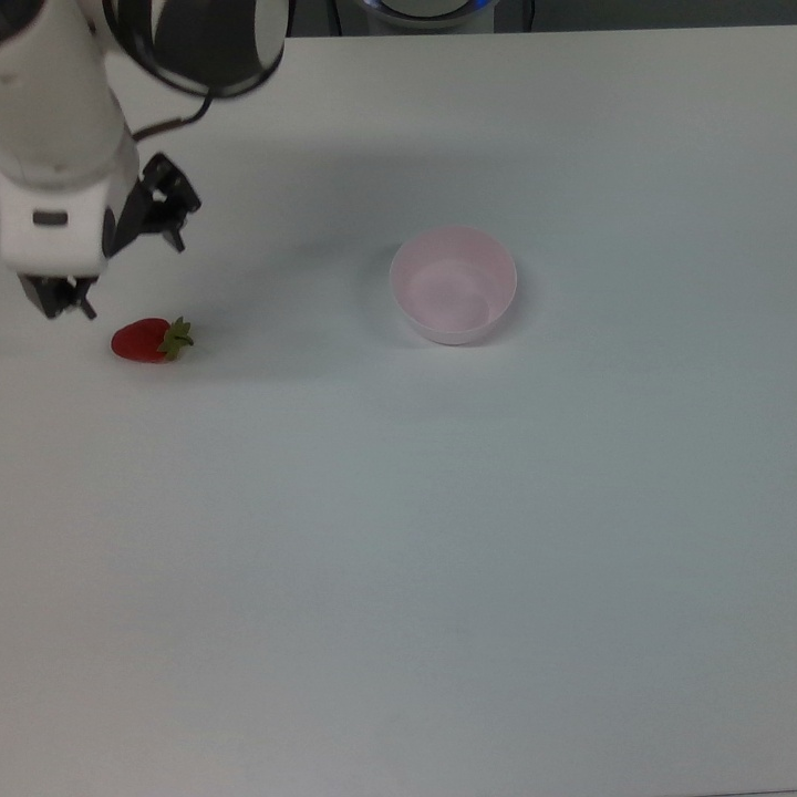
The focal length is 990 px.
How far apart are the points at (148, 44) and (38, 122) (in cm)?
8.5
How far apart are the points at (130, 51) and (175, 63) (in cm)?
3.1
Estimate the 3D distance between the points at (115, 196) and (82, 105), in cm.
8.6
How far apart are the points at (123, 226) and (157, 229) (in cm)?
7.7
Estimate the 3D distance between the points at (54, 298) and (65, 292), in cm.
2.0
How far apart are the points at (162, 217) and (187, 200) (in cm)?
2.5
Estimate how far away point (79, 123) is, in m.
0.584
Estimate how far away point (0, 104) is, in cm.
54.6
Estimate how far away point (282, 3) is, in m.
0.610
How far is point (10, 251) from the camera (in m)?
0.628
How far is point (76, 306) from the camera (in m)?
0.799
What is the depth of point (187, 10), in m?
0.578
